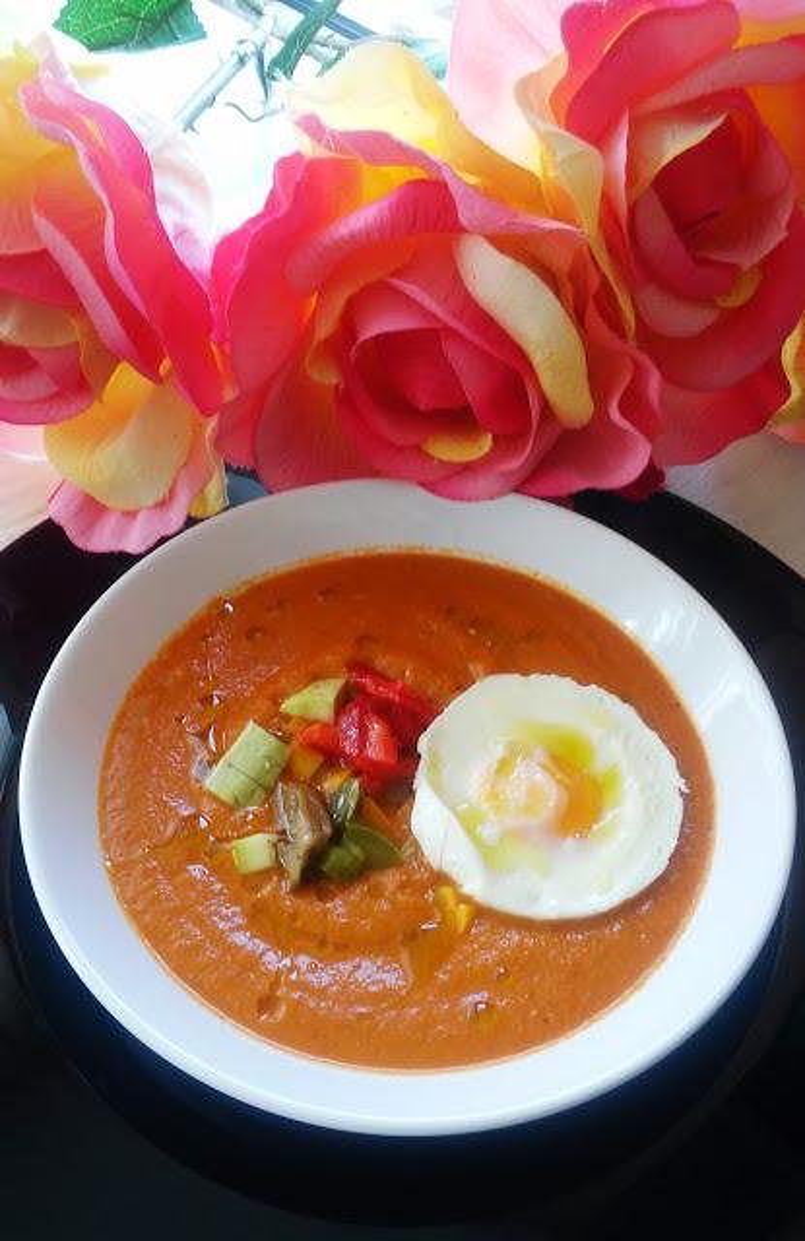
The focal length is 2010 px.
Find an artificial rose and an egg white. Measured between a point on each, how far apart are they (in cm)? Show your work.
Artificial rose: at (419, 311), depth: about 55.0 cm
Egg white: at (530, 838), depth: about 56.9 cm
Difference in the image plane: about 15.0 cm
Depth difference = 56.9 - 55.0 = 1.9 cm
Straight-line distance = sqrt(difference in the image plane^2 + depth difference^2) = sqrt(15.0^2 + 1.9^2) = 15.1 cm
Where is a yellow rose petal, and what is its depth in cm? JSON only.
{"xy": [412, 117], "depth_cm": 55.0}
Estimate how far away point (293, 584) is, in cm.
61.9
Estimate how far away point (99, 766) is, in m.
0.575
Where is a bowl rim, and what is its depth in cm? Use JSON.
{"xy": [357, 1115], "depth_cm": 49.2}
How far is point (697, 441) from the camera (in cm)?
59.5
